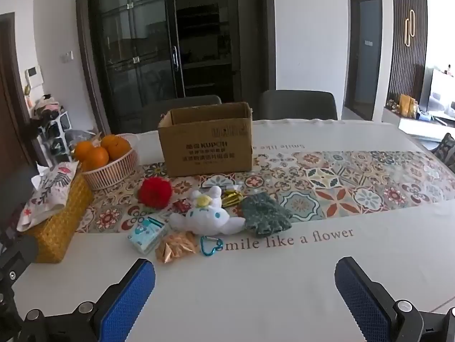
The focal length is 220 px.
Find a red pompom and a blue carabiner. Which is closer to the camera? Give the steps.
Red pompom: pixel (154, 194), depth: about 45.5 cm
Blue carabiner: pixel (218, 247), depth: about 39.8 cm
Compare the depths: 39.8 < 45.5
Answer: blue carabiner
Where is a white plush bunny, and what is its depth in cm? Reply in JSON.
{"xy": [205, 218], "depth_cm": 39.5}
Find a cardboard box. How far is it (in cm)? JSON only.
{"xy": [202, 139], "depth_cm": 51.6}
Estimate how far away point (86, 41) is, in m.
1.116
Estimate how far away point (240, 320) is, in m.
0.291
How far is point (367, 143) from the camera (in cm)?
71.6
